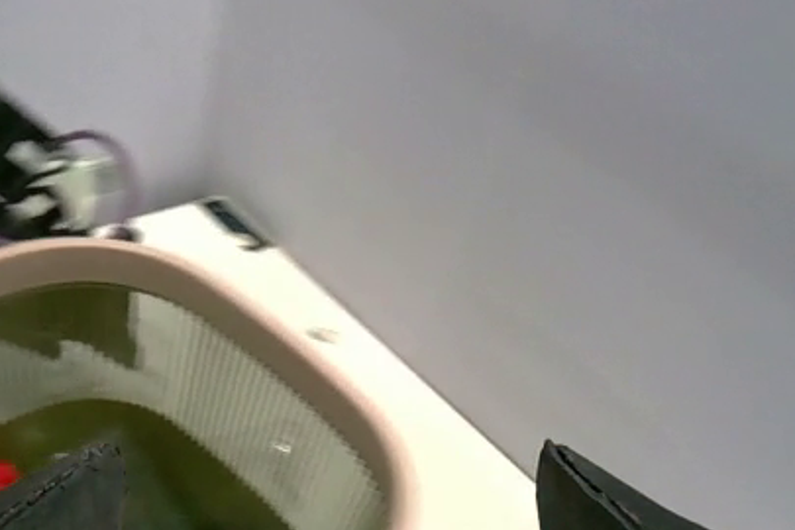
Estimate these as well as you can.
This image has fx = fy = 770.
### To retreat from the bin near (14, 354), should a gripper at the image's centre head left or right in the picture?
right

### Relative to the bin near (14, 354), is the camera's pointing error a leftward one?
no

